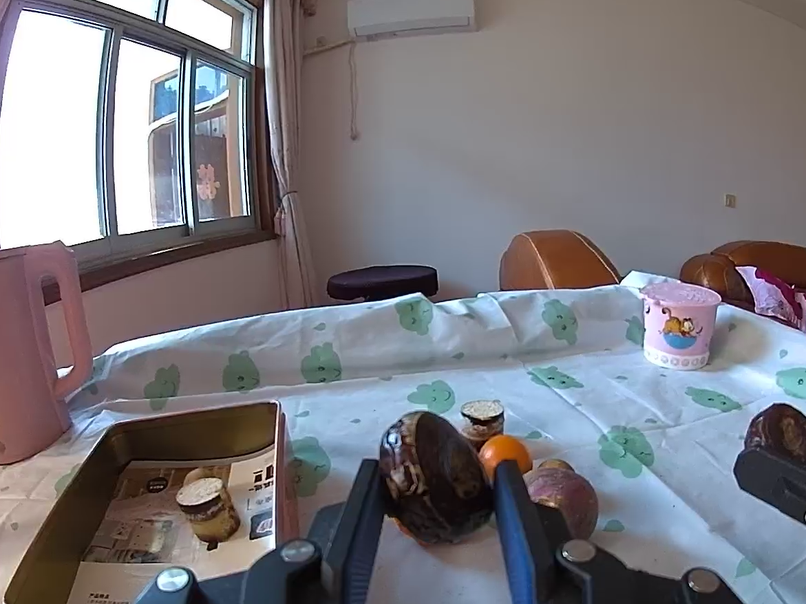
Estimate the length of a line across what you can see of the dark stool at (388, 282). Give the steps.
Actual size ≈ 57.1 cm
Opposite edges: (327, 286), (437, 279)
Apparent size = √((437 - 327)² + (286 - 279)²) = 110 px
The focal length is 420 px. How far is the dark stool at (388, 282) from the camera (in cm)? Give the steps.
Distance = focal length × actual size / apparent size = 420 × 57.1 / 110 = 218.0 cm
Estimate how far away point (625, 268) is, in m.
2.461
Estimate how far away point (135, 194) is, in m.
1.238
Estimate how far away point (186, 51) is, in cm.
125.1
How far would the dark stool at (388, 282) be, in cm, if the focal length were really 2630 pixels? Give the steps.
Distance = focal length × actual size / apparent size = 2630 × 57.1 / 110 = 1365.2 cm
